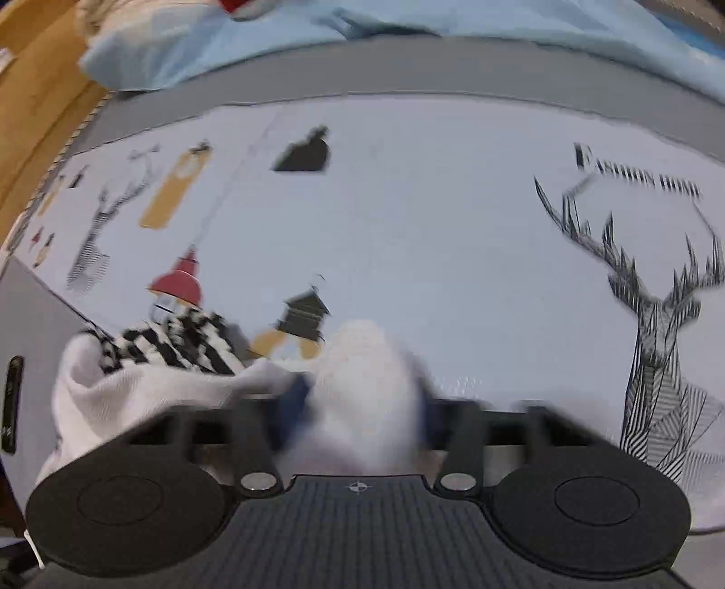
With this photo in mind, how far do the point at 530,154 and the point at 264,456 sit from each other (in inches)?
11.29

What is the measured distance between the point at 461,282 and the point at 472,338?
39 millimetres

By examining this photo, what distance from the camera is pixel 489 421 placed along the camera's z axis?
0.262 feet

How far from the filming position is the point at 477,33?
1.057 feet

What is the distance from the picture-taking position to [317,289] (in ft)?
0.789

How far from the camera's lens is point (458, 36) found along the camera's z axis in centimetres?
33.7

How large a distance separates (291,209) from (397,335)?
0.484 feet

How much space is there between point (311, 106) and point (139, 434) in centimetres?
38.0

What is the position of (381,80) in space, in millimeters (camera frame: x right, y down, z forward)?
(26, -260, 334)

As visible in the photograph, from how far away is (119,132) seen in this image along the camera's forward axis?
53.6cm

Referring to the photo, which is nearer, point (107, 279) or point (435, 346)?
point (435, 346)

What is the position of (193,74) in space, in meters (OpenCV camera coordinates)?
(-0.346, -0.477, 0.524)

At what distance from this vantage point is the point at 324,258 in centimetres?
25.0

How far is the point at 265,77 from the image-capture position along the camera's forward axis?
0.417 m

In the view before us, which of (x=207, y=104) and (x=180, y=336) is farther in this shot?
(x=207, y=104)

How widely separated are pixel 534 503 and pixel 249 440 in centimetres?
6.1

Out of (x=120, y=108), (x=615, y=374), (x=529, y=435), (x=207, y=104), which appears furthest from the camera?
(x=120, y=108)

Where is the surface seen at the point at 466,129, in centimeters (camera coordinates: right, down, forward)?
(9.8, -15.8, 26.8)

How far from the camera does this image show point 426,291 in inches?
8.63

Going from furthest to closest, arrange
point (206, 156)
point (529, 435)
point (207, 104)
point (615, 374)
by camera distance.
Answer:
point (207, 104), point (206, 156), point (615, 374), point (529, 435)

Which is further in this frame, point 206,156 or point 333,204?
point 206,156

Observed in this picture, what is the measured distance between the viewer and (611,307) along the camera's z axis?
6.93 inches

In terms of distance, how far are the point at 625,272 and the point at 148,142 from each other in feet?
2.147
